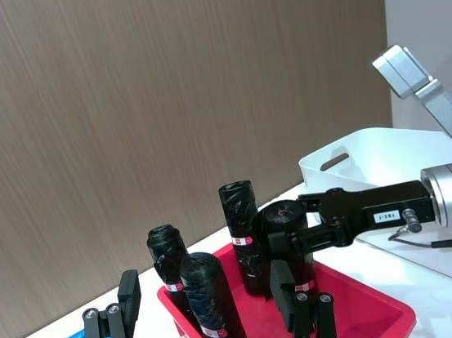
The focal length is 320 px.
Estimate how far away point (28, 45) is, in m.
0.458
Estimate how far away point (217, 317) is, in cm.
30.0
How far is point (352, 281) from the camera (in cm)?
34.9
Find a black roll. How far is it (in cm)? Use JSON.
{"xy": [203, 278], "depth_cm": 28.8}
